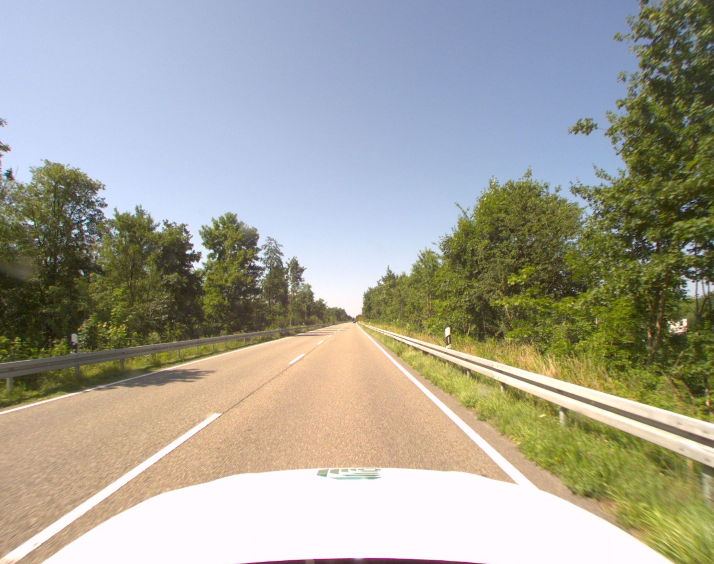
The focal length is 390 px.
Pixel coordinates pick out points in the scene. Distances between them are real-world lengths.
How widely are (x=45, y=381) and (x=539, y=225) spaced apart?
22402mm

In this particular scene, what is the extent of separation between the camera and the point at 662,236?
8055 mm

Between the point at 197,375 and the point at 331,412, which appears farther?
the point at 197,375

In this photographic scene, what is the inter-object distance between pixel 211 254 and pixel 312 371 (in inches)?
1625

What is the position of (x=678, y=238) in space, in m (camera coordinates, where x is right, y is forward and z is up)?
(6.67, 8.57, 0.86)

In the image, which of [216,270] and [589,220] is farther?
[216,270]

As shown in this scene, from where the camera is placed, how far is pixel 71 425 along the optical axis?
5.59 metres

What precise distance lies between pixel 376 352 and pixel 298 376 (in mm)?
8178

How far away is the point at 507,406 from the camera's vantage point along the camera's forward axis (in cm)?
568

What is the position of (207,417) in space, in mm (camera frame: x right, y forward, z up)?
(-2374, 5984, -2118)

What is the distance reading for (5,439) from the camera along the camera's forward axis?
496 centimetres

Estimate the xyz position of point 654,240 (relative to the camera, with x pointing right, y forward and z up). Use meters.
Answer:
(5.80, 8.06, 0.76)

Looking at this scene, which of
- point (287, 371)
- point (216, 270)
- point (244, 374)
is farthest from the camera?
point (216, 270)

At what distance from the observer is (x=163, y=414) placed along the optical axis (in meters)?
6.25

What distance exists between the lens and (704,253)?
7.15 meters

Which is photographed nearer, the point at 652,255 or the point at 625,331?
the point at 652,255

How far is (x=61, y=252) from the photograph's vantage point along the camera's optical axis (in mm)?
36200

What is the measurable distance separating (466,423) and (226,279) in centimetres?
3729

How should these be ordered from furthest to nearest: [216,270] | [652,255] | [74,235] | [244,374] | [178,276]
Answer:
[216,270]
[74,235]
[178,276]
[244,374]
[652,255]

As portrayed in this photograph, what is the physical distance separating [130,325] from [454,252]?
17.9 metres

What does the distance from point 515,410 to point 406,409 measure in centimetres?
183

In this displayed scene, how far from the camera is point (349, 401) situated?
7.26 meters

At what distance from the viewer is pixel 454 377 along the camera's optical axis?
8.65 meters
